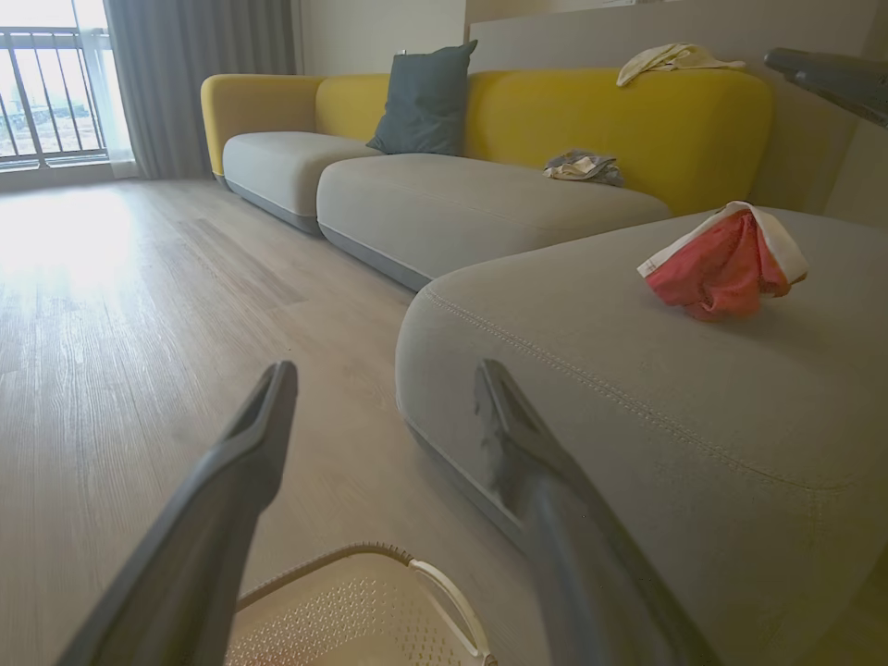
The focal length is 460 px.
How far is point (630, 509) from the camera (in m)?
0.417
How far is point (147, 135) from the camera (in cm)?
306.7
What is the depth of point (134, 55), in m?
2.869
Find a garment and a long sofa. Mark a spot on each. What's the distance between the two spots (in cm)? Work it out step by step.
Garment: at (721, 265), depth ≈ 47.7 cm
Long sofa: at (458, 195), depth ≈ 117.5 cm
Gap across the image ≈ 32.4 cm
Depth gap = 117.5 - 47.7 = 69.8 cm
Straight-line distance = √(gap across the image² + depth gap²) = √(32.4² + 69.8²) = 77.0 cm
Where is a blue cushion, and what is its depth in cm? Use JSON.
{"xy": [424, 98], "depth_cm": 177.8}
